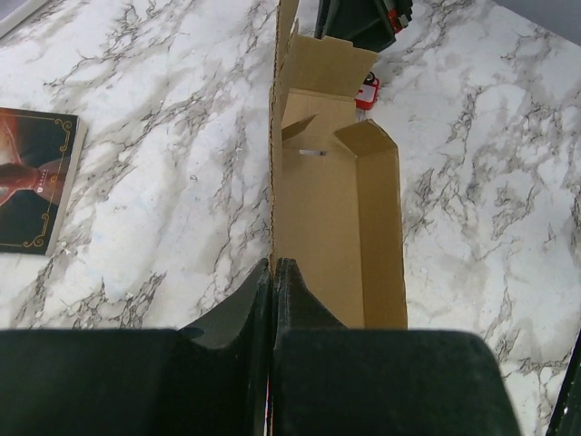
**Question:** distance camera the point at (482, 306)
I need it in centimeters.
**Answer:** Estimated at 35.5 cm.

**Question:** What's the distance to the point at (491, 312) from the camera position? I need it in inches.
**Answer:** Roughly 14.0 in.

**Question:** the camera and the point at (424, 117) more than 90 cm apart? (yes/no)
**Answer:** No.

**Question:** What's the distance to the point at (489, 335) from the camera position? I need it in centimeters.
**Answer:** The depth is 34.7 cm.

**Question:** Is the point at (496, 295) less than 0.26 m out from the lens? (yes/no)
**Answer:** No.

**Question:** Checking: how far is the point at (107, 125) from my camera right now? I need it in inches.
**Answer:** Looks like 15.2 in.

